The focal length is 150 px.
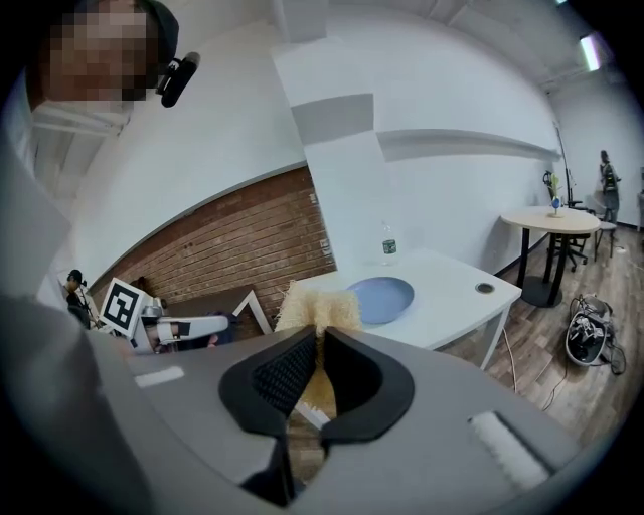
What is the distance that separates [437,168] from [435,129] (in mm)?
295

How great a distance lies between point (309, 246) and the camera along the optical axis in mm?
1021

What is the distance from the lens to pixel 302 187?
93.2cm

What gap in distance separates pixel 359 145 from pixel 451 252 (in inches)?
43.82

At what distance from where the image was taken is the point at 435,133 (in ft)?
2.485

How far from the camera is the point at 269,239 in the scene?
1.003 m

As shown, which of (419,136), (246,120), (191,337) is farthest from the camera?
(419,136)

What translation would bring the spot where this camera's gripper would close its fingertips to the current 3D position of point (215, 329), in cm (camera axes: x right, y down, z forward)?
(-14.8, 6.0, 7.4)

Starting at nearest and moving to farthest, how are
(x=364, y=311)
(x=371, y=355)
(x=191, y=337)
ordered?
(x=371, y=355) < (x=191, y=337) < (x=364, y=311)

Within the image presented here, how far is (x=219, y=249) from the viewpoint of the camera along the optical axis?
1007 millimetres

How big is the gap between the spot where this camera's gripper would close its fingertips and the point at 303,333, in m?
0.015

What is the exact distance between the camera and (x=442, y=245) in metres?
1.037

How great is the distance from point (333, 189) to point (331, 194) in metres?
0.029

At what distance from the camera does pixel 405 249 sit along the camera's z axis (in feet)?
2.820

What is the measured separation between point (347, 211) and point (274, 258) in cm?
58.9

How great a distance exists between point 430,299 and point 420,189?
34.56 inches

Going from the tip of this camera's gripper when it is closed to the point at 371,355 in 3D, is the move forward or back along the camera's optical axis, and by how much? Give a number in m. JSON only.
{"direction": "back", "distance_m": 0.045}

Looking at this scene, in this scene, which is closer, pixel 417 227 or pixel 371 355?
pixel 371 355

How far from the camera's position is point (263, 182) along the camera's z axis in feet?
2.995

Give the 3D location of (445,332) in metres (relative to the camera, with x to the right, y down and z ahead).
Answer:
(0.293, 0.192, 0.279)

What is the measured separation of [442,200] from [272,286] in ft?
4.743

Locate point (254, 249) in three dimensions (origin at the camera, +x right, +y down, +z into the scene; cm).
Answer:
(-48.1, -1.5, 101.5)

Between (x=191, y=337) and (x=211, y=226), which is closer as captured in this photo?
(x=191, y=337)

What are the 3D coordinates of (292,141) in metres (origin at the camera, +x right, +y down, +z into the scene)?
(-0.170, -0.625, 0.738)

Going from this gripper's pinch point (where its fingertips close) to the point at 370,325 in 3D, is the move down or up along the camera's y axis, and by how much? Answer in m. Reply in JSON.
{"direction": "down", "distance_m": 0.154}

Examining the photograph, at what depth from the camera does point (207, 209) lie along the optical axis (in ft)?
3.071

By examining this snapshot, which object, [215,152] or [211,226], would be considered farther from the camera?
[211,226]
